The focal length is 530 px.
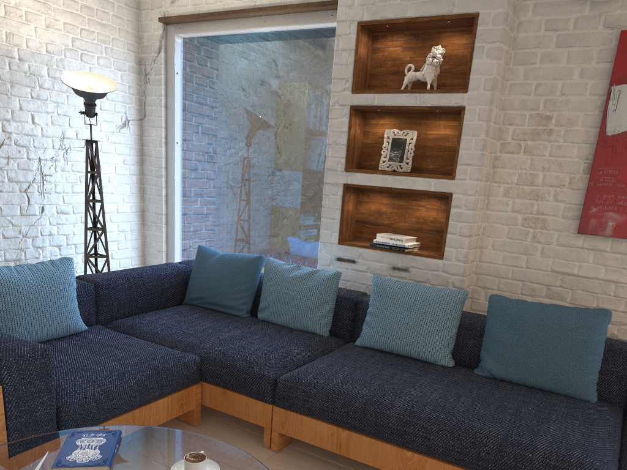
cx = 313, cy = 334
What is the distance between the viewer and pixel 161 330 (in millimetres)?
2951

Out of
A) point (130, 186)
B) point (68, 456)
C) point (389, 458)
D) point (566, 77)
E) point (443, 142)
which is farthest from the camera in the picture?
point (130, 186)

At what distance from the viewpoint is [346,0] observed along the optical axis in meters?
3.01

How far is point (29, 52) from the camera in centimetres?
340

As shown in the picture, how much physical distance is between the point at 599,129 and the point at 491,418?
5.36ft

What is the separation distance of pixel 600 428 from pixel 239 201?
2.90m

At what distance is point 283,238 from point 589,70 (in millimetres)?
2112

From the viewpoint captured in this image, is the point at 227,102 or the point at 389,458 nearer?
the point at 389,458

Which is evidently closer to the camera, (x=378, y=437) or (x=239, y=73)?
(x=378, y=437)

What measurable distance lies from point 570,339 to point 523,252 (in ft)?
2.48

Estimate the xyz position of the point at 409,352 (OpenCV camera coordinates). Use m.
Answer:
(0.50, 0.09, 2.74)

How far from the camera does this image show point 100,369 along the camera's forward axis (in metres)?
2.34

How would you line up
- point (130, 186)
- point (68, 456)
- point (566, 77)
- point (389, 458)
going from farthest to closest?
point (130, 186), point (566, 77), point (389, 458), point (68, 456)

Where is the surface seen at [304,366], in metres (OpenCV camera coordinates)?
(-0.05, 0.16, 2.62)

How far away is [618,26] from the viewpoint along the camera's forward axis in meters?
2.54

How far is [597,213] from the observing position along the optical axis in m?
2.72

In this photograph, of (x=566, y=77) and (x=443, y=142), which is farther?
(x=443, y=142)

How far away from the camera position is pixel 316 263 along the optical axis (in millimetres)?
3792

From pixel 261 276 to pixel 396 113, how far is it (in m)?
1.29

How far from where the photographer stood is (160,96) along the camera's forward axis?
13.4 feet

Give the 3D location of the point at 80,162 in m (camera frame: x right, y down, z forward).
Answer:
(-1.68, -1.24, 3.86)

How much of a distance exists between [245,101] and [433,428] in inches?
111

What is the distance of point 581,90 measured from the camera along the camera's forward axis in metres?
2.67
